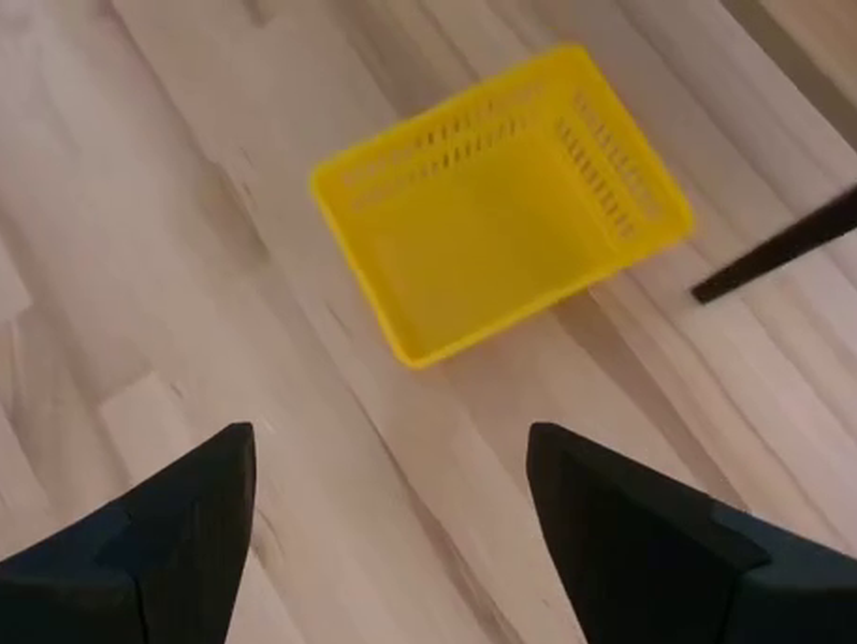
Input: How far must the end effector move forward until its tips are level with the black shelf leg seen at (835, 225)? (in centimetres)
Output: It's 12.9 centimetres.
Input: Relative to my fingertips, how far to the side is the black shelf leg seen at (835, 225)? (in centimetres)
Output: Looks like 17.3 centimetres right.
